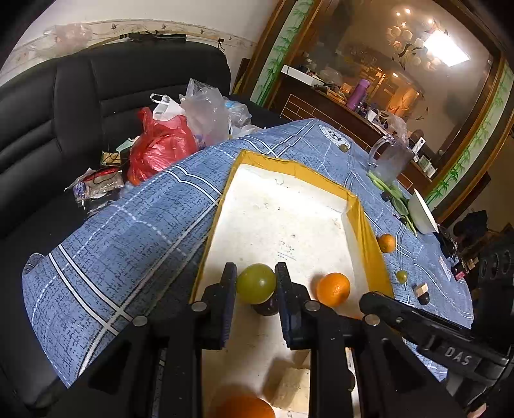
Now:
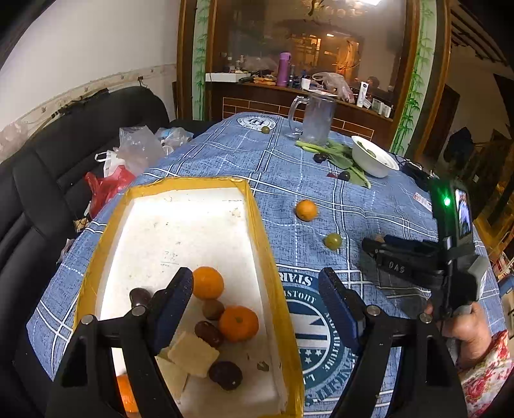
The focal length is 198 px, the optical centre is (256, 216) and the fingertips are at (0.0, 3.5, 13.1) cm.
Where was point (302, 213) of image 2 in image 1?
[386, 245]
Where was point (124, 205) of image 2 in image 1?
[235, 168]
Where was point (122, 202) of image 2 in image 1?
[235, 163]
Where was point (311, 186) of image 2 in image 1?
[385, 221]
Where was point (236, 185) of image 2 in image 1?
[348, 198]
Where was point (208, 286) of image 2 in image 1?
[343, 296]
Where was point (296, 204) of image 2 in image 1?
[382, 236]
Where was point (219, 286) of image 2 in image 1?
[345, 298]
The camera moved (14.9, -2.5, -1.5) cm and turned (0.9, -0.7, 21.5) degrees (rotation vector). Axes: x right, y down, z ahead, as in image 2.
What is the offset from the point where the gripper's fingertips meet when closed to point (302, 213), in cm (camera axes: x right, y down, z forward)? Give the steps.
Same point in image 1: (386, 245)
Lens distortion: too large to triangulate
Depth ≈ 27.9 cm
Right of the camera ≈ 6.7 cm
Down from the camera ≈ -0.5 cm
From the fingertips = (right, down, depth) - fingertips = (6.7, -0.5, 27.9) - (0.0, 3.5, 13.1) = (6.7, -4.0, 14.8) cm
Between the fingers? no
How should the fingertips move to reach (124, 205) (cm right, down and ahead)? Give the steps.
Same point in image 1: (235, 168)
Lens distortion: too large to triangulate
Depth ≈ 23.9 cm
Right of the camera ≈ -18.9 cm
Down from the camera ≈ -1.6 cm
From the fingertips = (right, down, depth) - fingertips = (-18.9, -1.6, 23.9) - (0.0, 3.5, 13.1) = (-18.9, -5.1, 10.8) cm
Between the fingers? no
